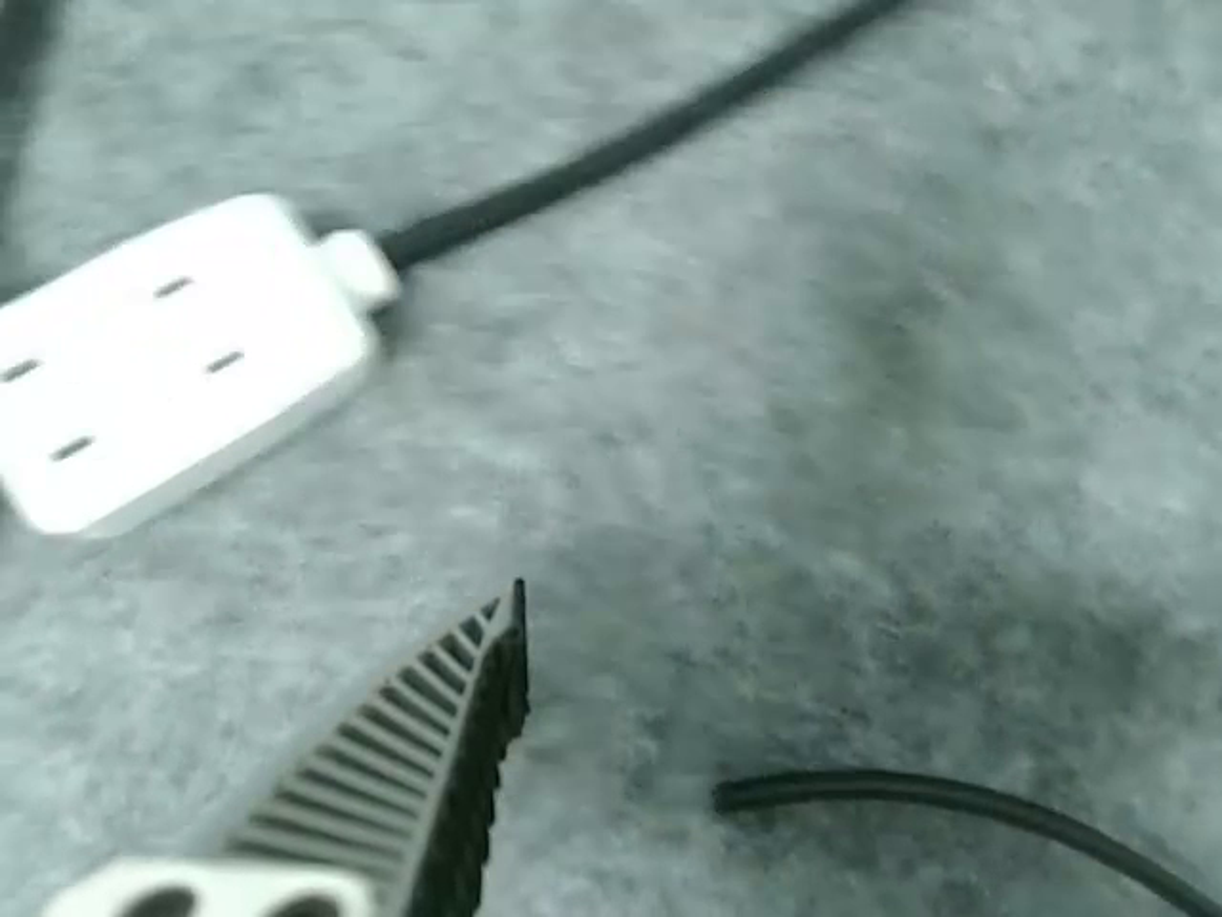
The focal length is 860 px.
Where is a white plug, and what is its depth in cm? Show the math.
Location: (172, 358)
Endpoints: (126, 241), (242, 461)
Size in the image = √((242 - 126)² + (461 - 241)²) = 249 px
Actual size ≈ 3.2 cm
Depth = focal length · actual size / size in the image = 860 · 3.2 / 249 = 11.1 cm
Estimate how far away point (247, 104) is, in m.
0.138
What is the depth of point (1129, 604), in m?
0.148
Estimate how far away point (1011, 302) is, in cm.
14.9
